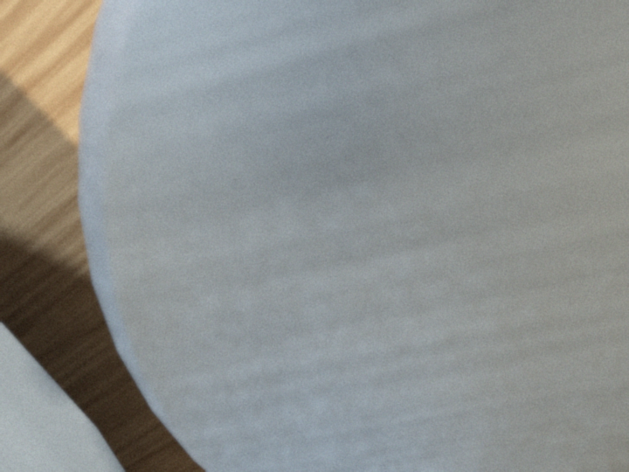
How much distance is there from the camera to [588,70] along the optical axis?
0.029 meters

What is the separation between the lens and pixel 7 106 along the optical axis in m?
0.065

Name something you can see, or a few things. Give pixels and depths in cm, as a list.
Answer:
- can (366, 229): 3.3 cm

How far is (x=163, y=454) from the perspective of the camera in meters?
0.088

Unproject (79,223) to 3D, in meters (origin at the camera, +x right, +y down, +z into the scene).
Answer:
(-0.038, -0.002, 0.072)

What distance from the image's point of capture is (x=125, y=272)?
35 mm

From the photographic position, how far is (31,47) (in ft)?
0.205

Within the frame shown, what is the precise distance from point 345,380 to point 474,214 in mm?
18

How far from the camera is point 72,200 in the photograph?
0.230ft

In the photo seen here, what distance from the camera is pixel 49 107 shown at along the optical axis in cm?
6.5

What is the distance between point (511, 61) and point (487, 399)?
0.027 m

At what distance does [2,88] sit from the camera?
0.065 metres

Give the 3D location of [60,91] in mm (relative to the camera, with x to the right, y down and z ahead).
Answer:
(-37, -21, 64)

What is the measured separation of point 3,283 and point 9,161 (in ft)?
0.072
